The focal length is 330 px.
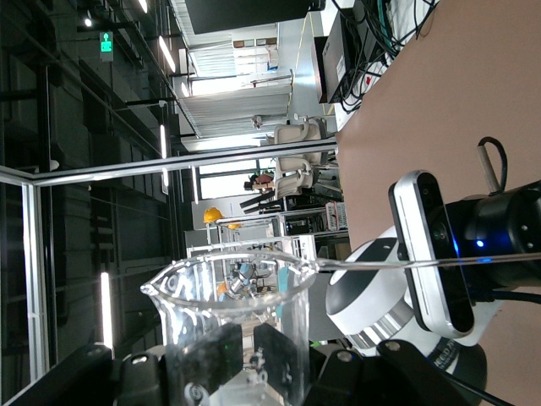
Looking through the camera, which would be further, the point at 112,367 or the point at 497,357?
the point at 497,357

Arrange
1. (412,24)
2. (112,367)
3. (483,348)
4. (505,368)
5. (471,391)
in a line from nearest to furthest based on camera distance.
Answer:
(112,367) → (471,391) → (505,368) → (483,348) → (412,24)

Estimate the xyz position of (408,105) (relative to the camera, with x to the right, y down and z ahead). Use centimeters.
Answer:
(28.0, -20.4, 67.0)

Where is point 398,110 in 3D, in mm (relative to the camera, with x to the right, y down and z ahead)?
(278, -207, 719)

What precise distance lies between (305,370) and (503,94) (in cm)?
47.1

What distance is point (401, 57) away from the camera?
0.679 metres

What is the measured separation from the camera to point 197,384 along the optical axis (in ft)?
0.311

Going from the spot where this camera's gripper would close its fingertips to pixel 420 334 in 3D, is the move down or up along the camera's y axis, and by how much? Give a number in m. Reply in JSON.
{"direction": "down", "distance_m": 0.030}

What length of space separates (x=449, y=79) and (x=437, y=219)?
458 millimetres

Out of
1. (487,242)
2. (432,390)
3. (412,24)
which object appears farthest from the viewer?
(412,24)

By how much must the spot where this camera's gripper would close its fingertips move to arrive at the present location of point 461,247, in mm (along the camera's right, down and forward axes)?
(120, -35, 23)

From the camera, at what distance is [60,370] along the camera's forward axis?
9.1 centimetres

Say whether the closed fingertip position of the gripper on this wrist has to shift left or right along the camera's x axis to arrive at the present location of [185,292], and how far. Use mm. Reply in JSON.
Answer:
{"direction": "left", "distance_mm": 22}

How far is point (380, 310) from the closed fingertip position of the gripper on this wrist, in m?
0.116

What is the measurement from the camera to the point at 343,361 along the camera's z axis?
10.4cm

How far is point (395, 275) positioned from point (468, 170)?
366mm

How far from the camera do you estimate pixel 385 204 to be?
0.855 meters

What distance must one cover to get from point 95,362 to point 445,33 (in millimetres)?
632

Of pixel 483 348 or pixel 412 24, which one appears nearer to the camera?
pixel 483 348

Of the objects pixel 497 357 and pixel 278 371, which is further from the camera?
pixel 497 357

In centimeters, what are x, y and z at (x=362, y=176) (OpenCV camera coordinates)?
(27.5, -8.6, 100.4)

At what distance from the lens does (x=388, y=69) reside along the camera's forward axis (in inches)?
29.19

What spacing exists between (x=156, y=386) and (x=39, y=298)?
1.355 meters

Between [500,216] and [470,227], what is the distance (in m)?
0.018

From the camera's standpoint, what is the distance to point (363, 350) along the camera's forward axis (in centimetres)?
25.0

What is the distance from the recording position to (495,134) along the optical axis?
0.444 m

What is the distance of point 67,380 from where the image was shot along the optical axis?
0.289ft
